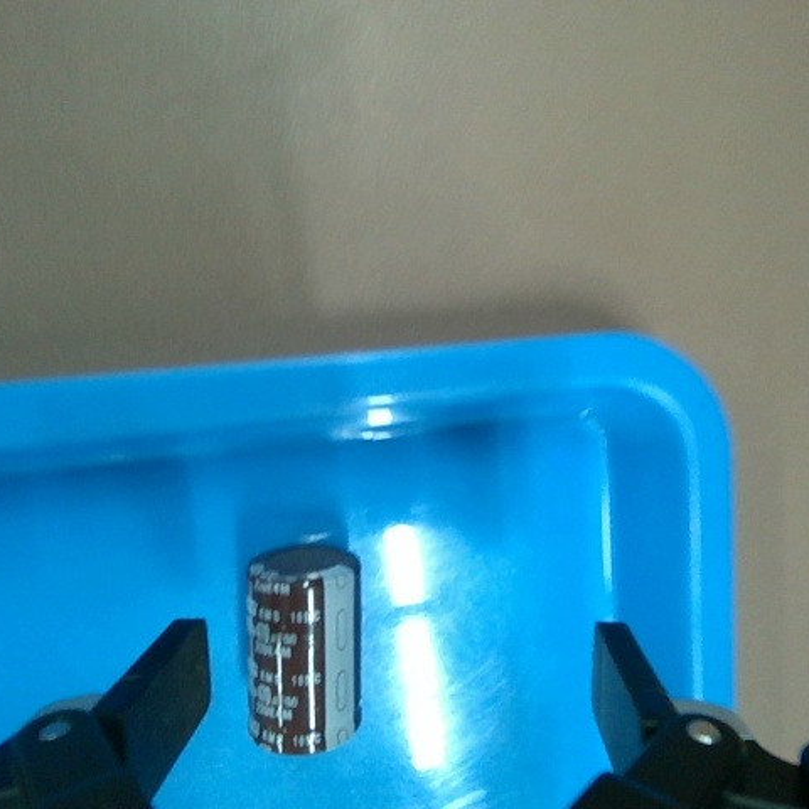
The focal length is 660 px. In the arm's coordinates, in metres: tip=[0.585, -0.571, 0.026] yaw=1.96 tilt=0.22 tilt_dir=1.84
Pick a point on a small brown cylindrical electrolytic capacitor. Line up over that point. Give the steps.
Small brown cylindrical electrolytic capacitor: pixel (304, 648)
Going straight down, the gripper lands at: (384, 609)
Offset right in the picture: about -0.024 m
Offset up in the picture: about 0.005 m (measured parallel to the ground, though from here the point appears below the landing spot)
Picture right, in the arm's axes = (cos(yaw), sin(yaw)) = (cos(1.96), sin(1.96)) = (-0.379, 0.925)
Picture up, in the arm's axes = (-sin(yaw), cos(yaw)) = (-0.925, -0.379)
Move = offset right * picture right + offset up * picture up = -0.024 * (-0.379, 0.925) + 0.005 * (-0.925, -0.379) = (0.004, -0.024) m
New position = tip + move = (0.585, -0.571) + (0.004, -0.024) = (0.589, -0.595) m
Length of the move = sqrt(0.004^2 + (-0.024)^2) = 0.024 m
Already lined up (within 0.02 m)? 0.024 >= 0.02, so no
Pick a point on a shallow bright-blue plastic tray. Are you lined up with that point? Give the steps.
Shallow bright-blue plastic tray: pixel (673, 407)
Going straight down, the gripper lands at: (384, 609)
Offset right in the picture: about 0.075 m
Offset up in the picture: about 0.060 m
Picture right, in the arm's axes = (cos(yaw), sin(yaw)) = (cos(1.96), sin(1.96)) = (-0.379, 0.925)
Picture up, in the arm's axes = (-sin(yaw), cos(yaw)) = (-0.925, -0.379)
Move = offset right * picture right + offset up * picture up = 0.075 * (-0.379, 0.925) + 0.060 * (-0.925, -0.379) = (-0.084, 0.047) m
New position = tip + move = (0.585, -0.571) + (-0.084, 0.047) = (0.501, -0.524) m
Length of the move = sqrt((-0.084)^2 + 0.047^2) = 0.096 m
Lined up (within 0.02 m)? 0.096 >= 0.02, so no
